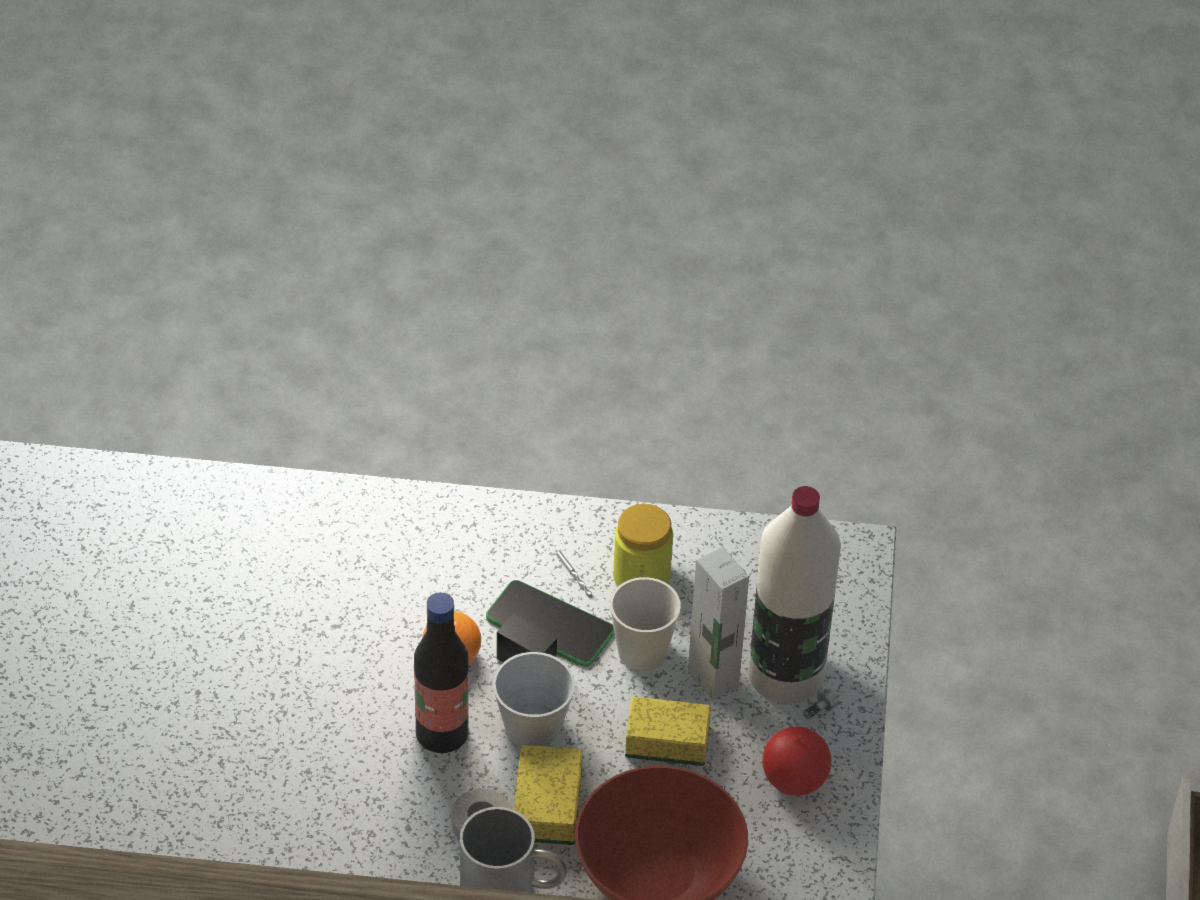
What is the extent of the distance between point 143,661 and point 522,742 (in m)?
0.452

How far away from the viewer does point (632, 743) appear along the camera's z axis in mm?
3731

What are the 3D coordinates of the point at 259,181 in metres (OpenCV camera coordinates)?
(-0.538, -0.424, 5.261)

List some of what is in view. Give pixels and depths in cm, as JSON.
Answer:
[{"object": "sponge", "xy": [667, 731], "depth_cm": 372.9}, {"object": "cup", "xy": [644, 621], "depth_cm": 385.6}]

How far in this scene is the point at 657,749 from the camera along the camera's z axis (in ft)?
12.249

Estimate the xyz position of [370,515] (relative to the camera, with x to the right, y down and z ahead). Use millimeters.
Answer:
(-274, 78, 3981)

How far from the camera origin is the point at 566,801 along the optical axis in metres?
3.664

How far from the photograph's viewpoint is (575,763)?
3699 millimetres

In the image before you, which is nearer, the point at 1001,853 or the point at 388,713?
the point at 388,713

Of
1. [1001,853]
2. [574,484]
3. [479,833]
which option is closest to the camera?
[479,833]

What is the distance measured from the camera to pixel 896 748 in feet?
14.934

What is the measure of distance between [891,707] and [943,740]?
0.088 m

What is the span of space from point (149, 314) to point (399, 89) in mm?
630

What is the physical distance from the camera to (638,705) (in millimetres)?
3752

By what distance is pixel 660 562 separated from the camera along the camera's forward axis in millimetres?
3863

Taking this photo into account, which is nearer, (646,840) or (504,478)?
(646,840)

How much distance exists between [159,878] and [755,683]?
3.040ft

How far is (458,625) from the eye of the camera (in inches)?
149.36
